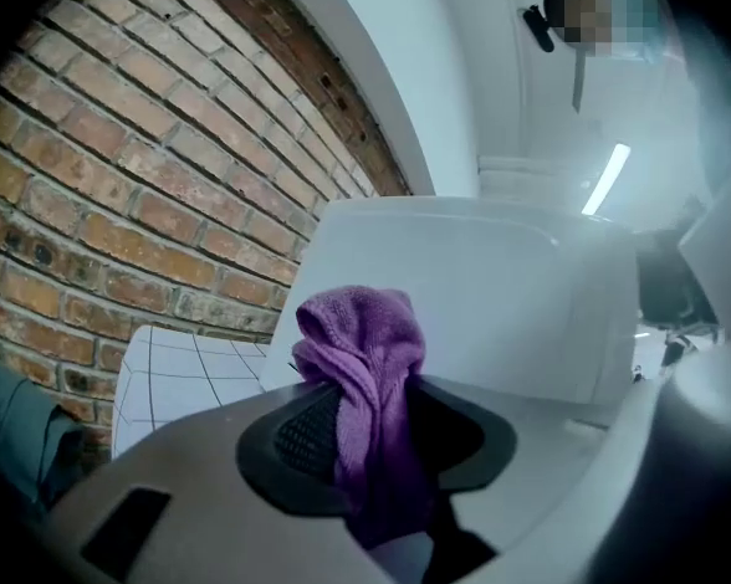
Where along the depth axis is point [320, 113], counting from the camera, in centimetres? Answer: 33.8 centimetres.
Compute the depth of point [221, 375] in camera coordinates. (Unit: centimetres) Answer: 19.3 centimetres.
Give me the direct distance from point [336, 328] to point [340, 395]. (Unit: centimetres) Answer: 3.4 centimetres.
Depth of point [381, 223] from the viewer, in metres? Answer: 0.175 metres.
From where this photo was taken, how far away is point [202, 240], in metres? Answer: 0.246 metres.
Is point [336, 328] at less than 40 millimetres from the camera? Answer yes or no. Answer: No.
